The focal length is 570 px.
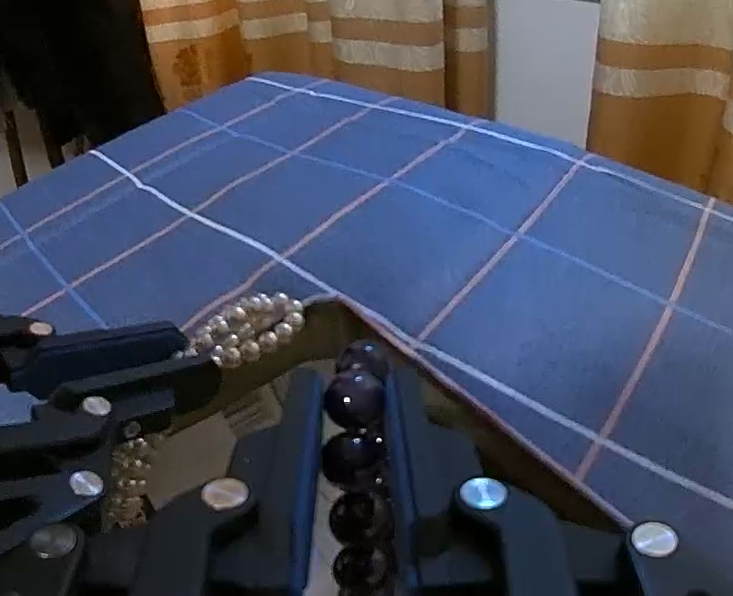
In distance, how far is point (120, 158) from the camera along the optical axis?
0.41 metres

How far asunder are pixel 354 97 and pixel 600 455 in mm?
369

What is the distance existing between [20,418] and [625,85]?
65.3cm

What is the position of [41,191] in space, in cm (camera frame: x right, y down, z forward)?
(-25.1, -7.8, 37.9)

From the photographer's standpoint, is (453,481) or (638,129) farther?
(638,129)

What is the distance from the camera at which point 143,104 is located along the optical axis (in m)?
0.99

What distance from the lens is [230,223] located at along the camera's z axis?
0.32 meters

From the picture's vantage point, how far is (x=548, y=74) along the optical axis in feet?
2.40

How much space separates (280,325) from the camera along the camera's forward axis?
19.1 centimetres

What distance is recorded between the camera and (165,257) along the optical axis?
30.5cm

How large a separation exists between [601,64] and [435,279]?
468mm

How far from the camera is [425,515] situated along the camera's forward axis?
0.07 meters

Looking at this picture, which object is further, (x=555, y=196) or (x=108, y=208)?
(x=108, y=208)

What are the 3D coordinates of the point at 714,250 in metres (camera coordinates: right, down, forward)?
(0.193, -0.022, 0.270)

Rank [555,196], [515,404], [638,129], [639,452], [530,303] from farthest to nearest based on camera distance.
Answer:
1. [638,129]
2. [555,196]
3. [530,303]
4. [515,404]
5. [639,452]

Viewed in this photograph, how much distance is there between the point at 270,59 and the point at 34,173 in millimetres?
742

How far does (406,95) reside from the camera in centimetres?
70.9

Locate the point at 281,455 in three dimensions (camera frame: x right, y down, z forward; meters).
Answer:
(-0.014, 0.026, 0.089)

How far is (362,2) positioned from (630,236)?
53.5cm

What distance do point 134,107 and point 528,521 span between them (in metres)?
1.09

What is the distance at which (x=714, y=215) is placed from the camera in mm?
290

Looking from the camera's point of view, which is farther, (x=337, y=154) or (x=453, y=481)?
(x=337, y=154)

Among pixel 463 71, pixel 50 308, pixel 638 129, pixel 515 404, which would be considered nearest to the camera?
pixel 515 404
